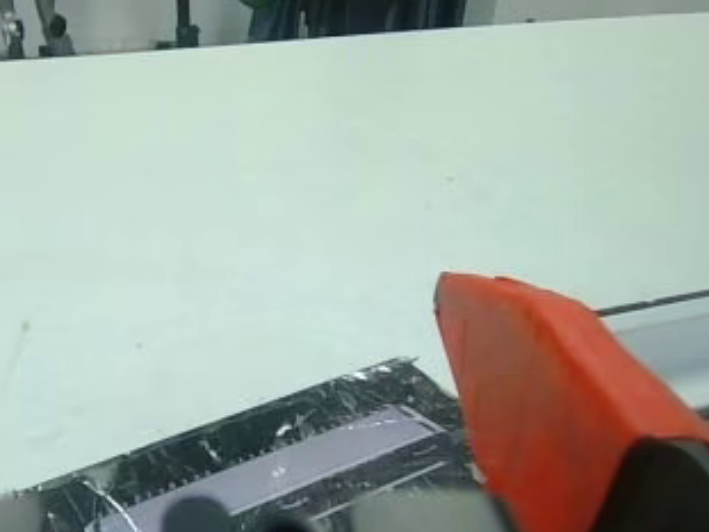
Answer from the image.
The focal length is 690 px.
farther from lens, the point at (142, 375) or the lid near (265, 457) = point at (142, 375)
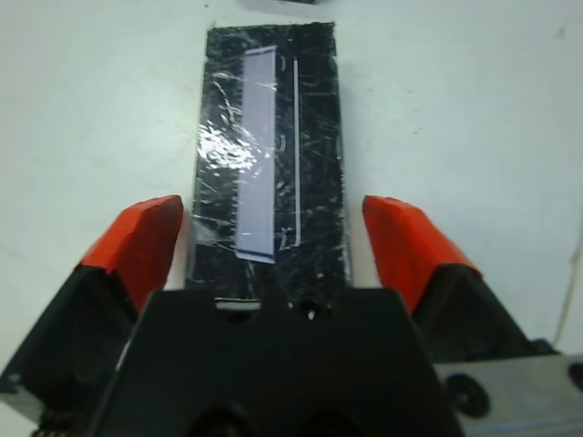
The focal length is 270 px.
farther from lens, the lid near (271, 154) or the point at (369, 29) = point at (369, 29)
